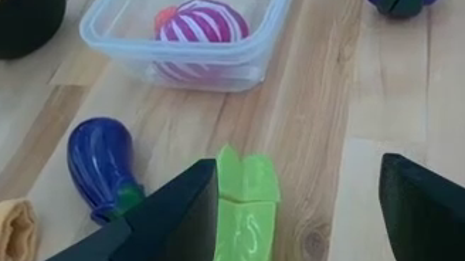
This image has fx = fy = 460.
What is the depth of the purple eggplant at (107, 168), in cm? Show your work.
Physical size ≈ 3.1 cm
Endpoints: (72, 177), (131, 163)
Size in pixels = √((131 − 72)² + (177 − 163)²) = 61 px
Distance from the camera = focal length × physical size / size in pixels = 460 × 3.1 / 61 = 23.4 cm
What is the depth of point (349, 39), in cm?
31.0
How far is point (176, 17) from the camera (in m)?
0.283
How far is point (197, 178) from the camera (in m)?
0.093
